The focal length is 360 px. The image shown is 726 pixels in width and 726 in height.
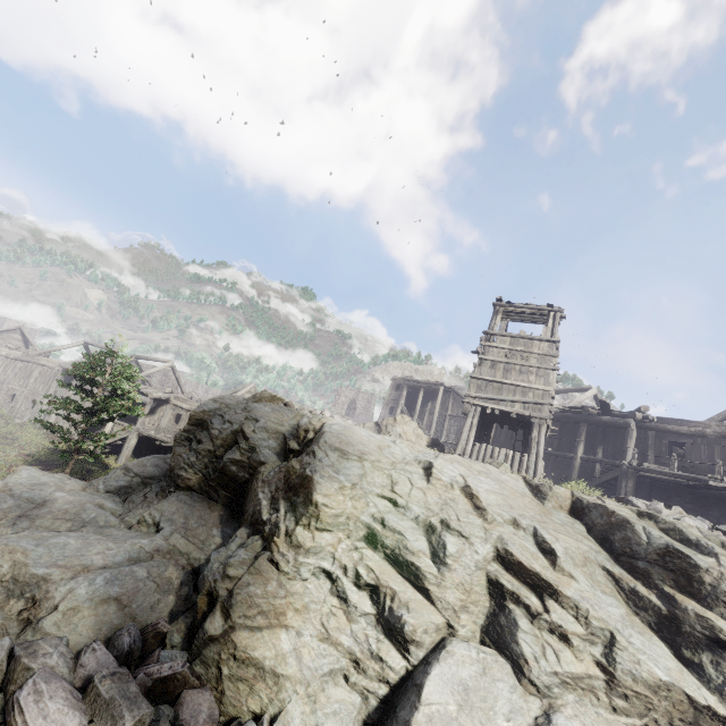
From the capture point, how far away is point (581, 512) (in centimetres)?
1002

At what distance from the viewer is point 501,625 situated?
7.41 m

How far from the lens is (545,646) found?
6.94 m

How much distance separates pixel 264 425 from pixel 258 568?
5866 mm

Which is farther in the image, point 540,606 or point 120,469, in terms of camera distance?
point 120,469

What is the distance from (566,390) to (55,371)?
4425 cm

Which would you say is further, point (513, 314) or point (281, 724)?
point (513, 314)

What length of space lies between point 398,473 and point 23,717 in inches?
298

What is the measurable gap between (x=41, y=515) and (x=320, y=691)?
1032 cm

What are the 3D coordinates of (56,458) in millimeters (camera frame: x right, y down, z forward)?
(-19654, 6139, 23250)

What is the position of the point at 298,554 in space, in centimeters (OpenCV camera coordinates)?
(-139, 414, 787)

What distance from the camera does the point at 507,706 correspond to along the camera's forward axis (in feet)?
20.3

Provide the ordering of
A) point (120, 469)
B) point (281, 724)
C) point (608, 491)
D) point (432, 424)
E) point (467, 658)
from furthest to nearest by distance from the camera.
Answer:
1. point (432, 424)
2. point (608, 491)
3. point (120, 469)
4. point (467, 658)
5. point (281, 724)

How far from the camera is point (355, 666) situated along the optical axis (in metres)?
6.94

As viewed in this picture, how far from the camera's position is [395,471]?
978 centimetres

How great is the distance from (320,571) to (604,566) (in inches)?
260

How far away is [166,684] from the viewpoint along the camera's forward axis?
618 centimetres

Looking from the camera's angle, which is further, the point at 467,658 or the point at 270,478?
the point at 270,478

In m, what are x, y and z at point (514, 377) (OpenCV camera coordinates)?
(7.12, 0.67, 17.06)

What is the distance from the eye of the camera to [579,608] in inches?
284

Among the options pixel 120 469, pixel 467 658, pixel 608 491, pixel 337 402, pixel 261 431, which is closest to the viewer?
pixel 467 658

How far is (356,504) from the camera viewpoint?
346 inches

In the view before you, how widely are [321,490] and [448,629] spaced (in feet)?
12.4
